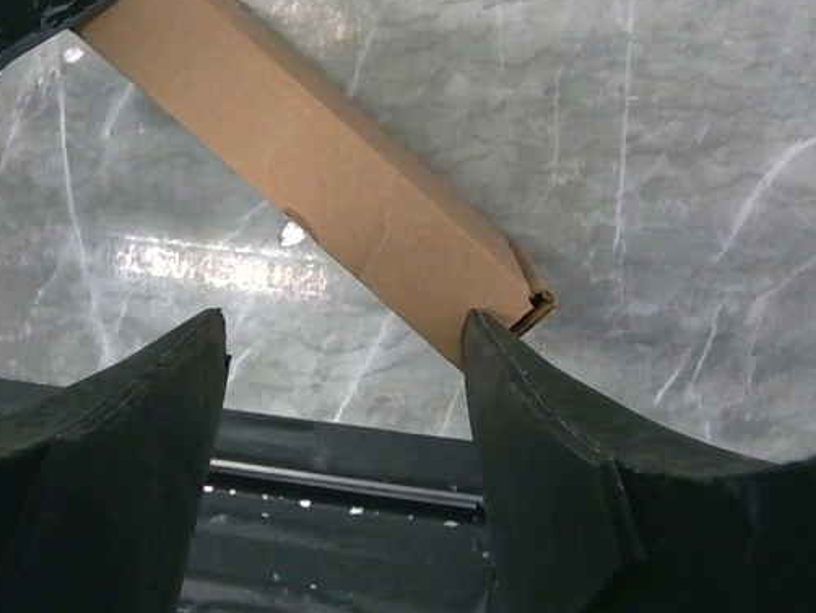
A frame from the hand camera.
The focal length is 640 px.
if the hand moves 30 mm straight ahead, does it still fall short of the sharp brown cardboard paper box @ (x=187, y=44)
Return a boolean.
True

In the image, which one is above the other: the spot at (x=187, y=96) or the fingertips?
The spot at (x=187, y=96).

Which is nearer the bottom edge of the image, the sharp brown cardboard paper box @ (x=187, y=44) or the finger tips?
The finger tips.

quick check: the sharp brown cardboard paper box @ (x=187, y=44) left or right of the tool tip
Left.

